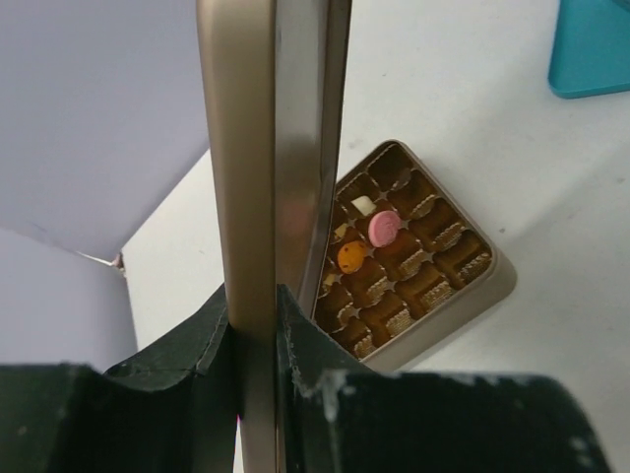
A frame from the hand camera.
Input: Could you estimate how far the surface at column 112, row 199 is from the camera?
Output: 0.768 m.
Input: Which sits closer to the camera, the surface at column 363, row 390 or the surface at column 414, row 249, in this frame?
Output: The surface at column 363, row 390.
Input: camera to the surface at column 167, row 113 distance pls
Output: 0.703 m.
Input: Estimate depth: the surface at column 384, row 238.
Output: 0.432 m.
